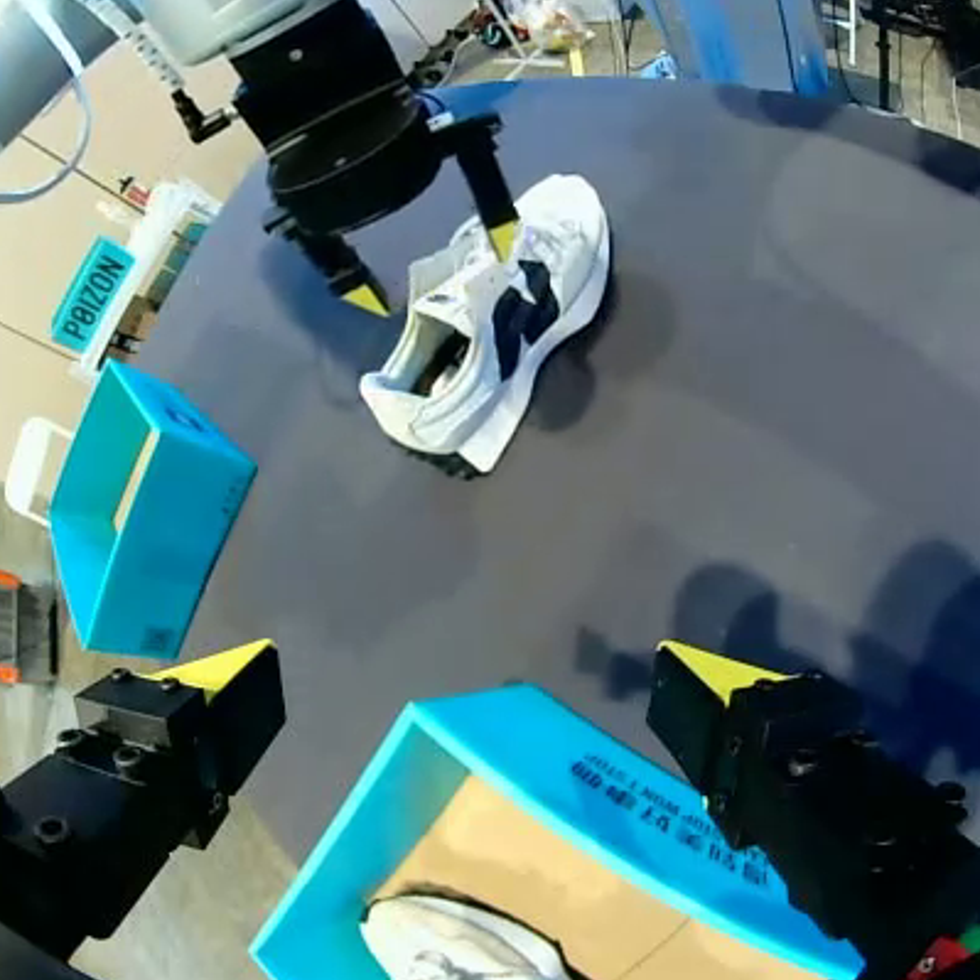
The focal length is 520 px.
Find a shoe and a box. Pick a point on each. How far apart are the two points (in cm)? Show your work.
Shoe: pixel (487, 318), depth ≈ 36.8 cm
Box: pixel (612, 860), depth ≈ 16.9 cm
Difference across the image ≈ 28.1 cm
Depth difference = 36.8 - 16.9 = 19.9 cm
Total distance = √(difference across the image² + depth difference²) = √(28.1² + 19.9²) = 34.4 cm
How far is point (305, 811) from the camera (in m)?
0.413
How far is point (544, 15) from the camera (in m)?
1.699
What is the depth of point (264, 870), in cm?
41.2
